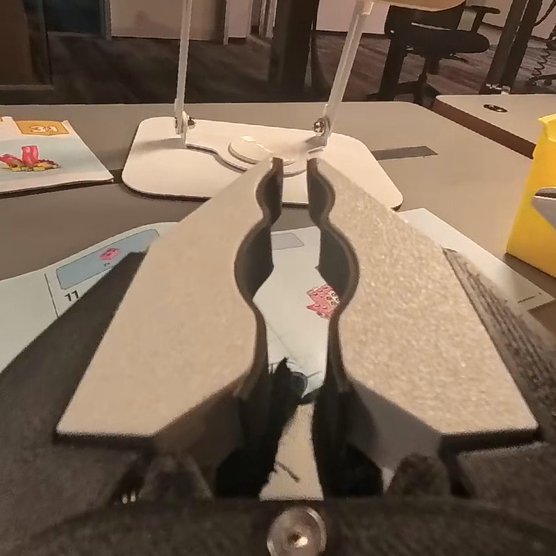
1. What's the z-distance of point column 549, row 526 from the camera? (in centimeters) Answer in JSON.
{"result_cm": 5.8}
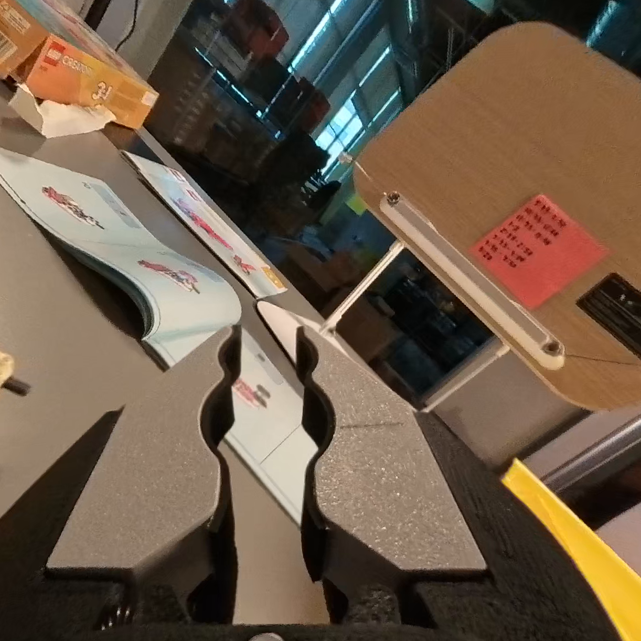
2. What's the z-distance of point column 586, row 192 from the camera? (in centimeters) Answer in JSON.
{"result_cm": 41.5}
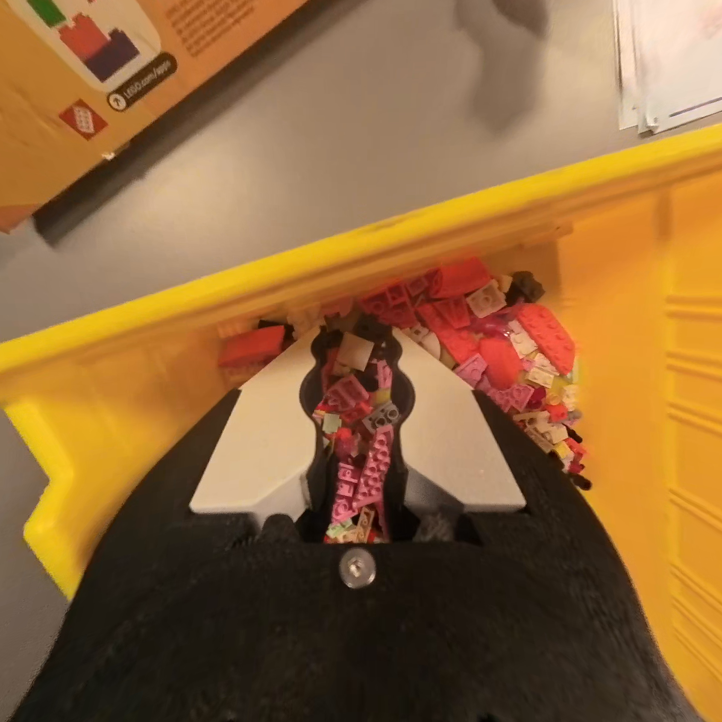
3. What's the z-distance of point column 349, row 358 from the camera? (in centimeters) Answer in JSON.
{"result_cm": 15.6}
